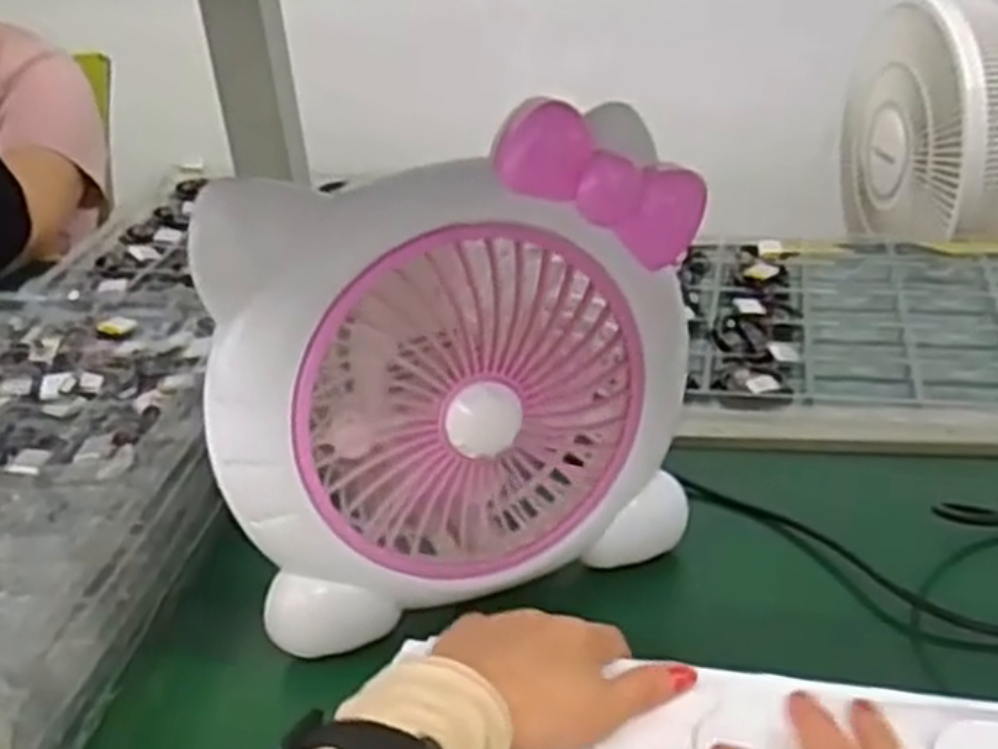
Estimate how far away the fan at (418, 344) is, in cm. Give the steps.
Opposite edges: (513, 110), (509, 589)
Actual size ≈ 25.0 cm
Apparent size = √((513 − 509)² + (589 − 110)²) = 479 px
Focal length ≈ 1070 px
Distance = focal length × actual size ÷ apparent size = 1070 × 25.0 ÷ 479 = 55.8 cm
